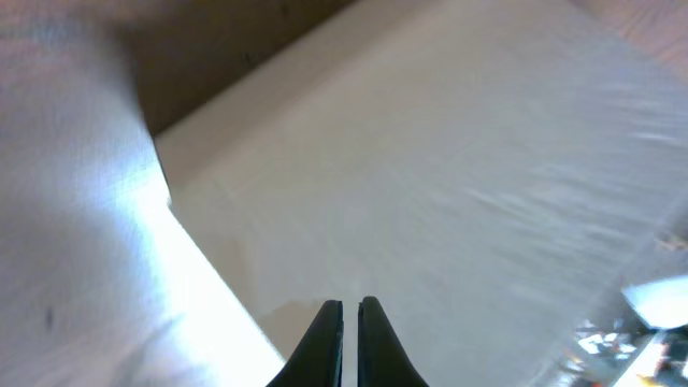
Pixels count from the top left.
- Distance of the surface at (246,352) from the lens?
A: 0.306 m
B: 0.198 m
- A
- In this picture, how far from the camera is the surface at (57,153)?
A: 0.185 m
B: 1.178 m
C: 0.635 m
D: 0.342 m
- A
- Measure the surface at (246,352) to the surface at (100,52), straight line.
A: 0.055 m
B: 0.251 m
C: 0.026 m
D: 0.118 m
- B
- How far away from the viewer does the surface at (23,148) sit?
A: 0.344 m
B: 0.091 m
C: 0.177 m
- C
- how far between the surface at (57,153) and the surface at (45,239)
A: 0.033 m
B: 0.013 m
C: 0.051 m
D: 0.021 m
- C
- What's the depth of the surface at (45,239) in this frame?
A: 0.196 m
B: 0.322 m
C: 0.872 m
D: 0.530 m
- A
